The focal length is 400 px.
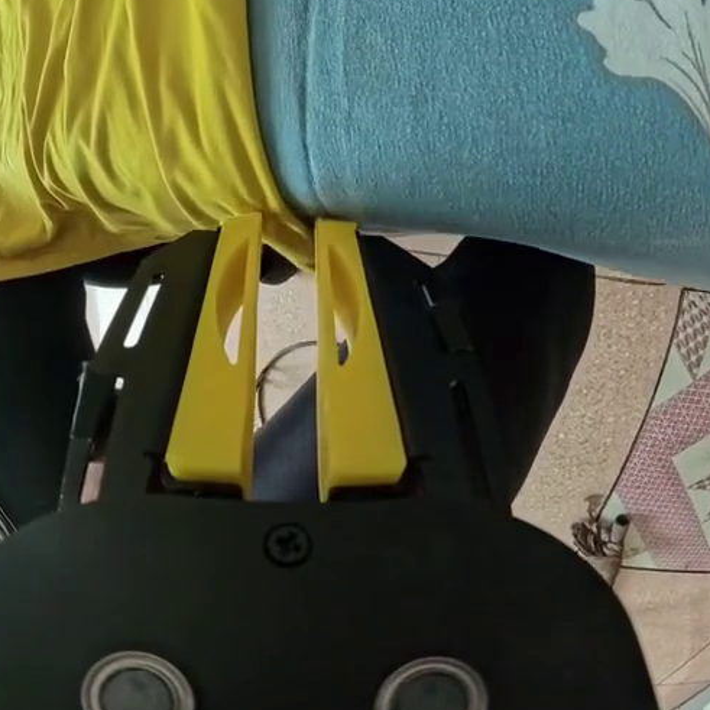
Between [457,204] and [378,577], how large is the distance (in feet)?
0.401

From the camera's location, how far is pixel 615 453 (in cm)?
71.1

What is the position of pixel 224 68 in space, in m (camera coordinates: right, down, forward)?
(-0.053, -0.118, 0.134)

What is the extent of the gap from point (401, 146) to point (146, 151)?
0.144 m

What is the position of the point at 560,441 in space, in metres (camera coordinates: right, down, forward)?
(0.394, 0.185, 0.751)

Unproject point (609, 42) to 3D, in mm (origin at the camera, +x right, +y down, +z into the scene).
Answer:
(84, -86, 86)

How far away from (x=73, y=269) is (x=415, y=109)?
0.443 m

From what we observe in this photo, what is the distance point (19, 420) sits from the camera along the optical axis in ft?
1.109

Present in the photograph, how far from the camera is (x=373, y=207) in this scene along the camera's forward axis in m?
0.150

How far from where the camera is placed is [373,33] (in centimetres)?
11.4

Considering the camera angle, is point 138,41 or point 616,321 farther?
point 616,321

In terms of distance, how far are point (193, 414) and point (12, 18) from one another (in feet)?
1.620

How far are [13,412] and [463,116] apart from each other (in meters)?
0.474

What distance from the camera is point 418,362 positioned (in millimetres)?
83

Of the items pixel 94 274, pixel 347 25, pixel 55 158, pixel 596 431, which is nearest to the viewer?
pixel 347 25

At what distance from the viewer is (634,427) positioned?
0.676m

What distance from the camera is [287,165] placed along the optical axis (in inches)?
5.88

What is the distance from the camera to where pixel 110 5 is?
0.157m

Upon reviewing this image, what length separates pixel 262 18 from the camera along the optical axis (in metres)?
0.125

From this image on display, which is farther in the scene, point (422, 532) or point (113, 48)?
point (113, 48)

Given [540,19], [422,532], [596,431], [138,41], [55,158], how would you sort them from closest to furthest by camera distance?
[422,532] → [540,19] → [138,41] → [55,158] → [596,431]

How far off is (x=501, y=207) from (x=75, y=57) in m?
0.284

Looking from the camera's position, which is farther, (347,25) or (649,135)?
(347,25)
